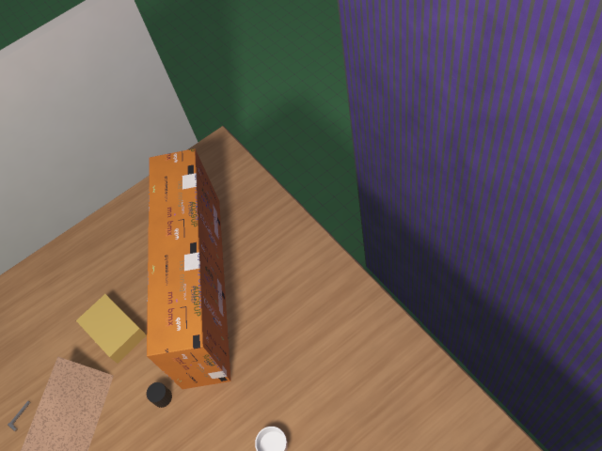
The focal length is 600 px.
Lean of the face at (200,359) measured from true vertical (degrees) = 0
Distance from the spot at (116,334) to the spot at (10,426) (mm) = 155
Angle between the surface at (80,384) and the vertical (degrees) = 46
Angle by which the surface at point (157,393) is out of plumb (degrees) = 90
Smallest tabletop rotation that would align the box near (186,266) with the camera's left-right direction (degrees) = 83
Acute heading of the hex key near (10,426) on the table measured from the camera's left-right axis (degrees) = 57
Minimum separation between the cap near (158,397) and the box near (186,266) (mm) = 13
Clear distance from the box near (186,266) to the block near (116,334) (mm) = 43
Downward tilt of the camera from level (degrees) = 58
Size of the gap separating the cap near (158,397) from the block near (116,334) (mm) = 62
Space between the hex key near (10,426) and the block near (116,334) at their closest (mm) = 99
